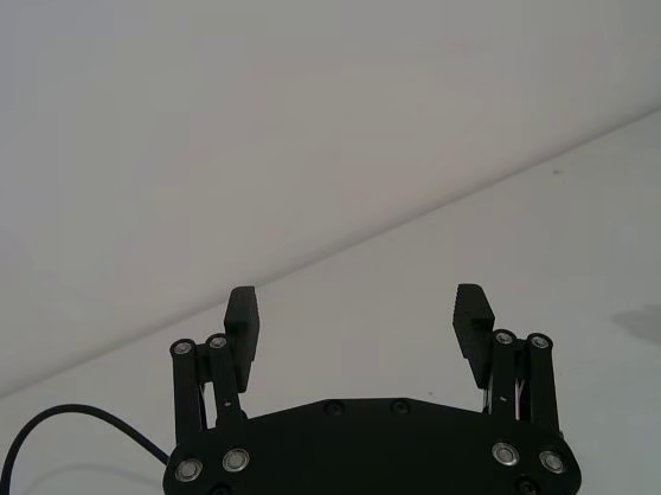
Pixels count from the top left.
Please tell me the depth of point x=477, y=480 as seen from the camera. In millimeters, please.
The depth is 98mm.

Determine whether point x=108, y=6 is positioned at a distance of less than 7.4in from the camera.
no

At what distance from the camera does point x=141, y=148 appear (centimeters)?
Maybe 39.2cm.

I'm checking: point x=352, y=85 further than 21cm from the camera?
yes

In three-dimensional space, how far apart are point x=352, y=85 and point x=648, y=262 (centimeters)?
About 31.3cm, straight-line.

